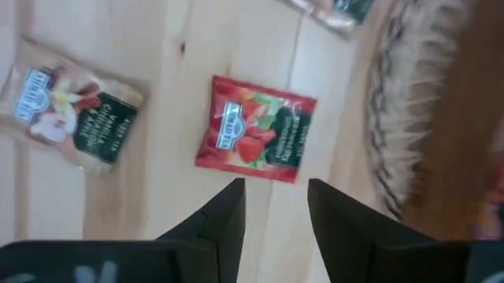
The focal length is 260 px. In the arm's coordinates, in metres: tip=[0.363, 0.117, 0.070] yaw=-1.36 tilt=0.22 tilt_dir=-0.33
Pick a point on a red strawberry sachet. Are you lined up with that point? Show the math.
Red strawberry sachet: pixel (253, 145)
Where the gripper would land: (255, 150)
Gap right in the image ≈ -0.001 m
Gap up in the image ≈ 0.004 m
Image right, in the arm's axes = (cos(yaw), sin(yaw)) = (cos(-1.36), sin(-1.36)) = (0.209, -0.978)
Image up, in the arm's axes = (-sin(yaw), cos(yaw)) = (0.978, 0.209)
Move = gap right * image right + gap up * image up = -0.001 * (0.209, -0.978) + 0.004 * (0.978, 0.209) = (0.004, 0.002) m
New position = tip + move = (0.363, 0.117) + (0.004, 0.002) = (0.367, 0.119) m
Distance to move = sqrt(0.004^2 + 0.002^2) = 0.004 m
Lined up (within 0.02 m)? 0.004 < 0.02, so yes
